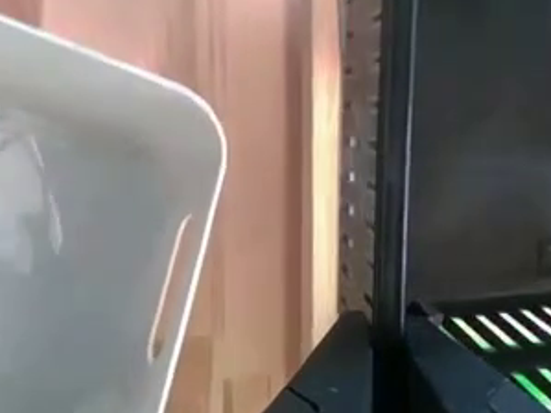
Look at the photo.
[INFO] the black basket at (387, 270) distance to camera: 0.092m
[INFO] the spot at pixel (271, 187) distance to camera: 0.331m
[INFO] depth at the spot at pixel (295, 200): 0.335m
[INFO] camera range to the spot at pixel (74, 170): 0.291m
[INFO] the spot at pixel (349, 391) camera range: 0.072m
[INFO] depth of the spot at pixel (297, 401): 0.070m
